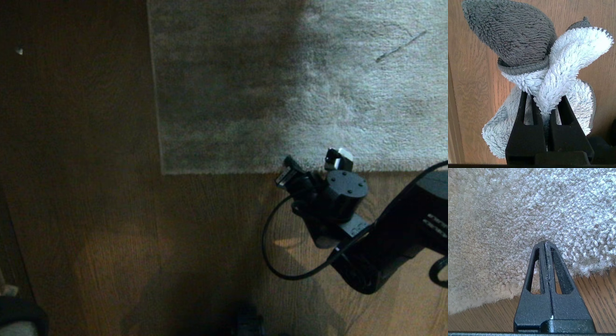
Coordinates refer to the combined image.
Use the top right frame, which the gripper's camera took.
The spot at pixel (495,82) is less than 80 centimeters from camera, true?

Yes

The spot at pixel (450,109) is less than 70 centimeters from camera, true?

Yes

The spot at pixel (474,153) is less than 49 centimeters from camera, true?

No

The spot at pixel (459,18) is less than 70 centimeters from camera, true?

Yes

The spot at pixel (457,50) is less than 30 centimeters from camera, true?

No

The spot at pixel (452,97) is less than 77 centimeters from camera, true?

Yes

